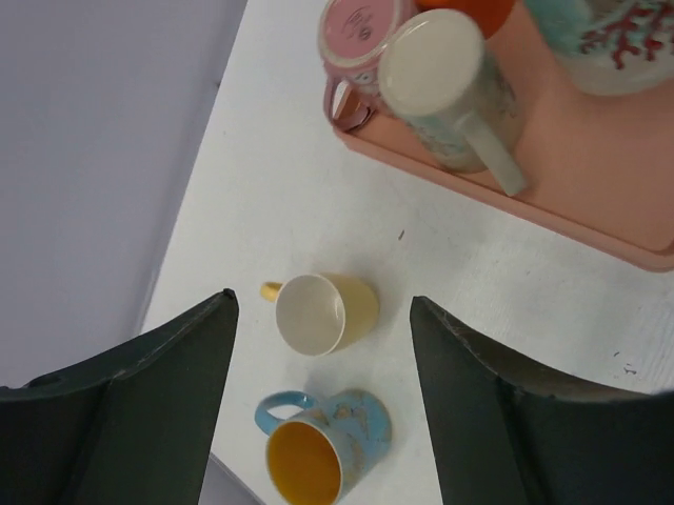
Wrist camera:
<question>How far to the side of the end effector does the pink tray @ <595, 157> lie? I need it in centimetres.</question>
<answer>22.5 cm right</answer>
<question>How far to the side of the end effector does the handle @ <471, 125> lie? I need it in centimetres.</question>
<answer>10.1 cm right</answer>
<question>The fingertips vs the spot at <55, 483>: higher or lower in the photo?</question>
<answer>higher</answer>
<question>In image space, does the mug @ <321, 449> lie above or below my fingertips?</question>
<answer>below</answer>
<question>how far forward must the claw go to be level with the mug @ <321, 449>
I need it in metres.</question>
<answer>roughly 0.042 m</answer>
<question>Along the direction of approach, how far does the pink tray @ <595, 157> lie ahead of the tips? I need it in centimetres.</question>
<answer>roughly 21.1 cm</answer>
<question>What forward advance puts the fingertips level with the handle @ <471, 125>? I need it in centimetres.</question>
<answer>roughly 18.2 cm</answer>
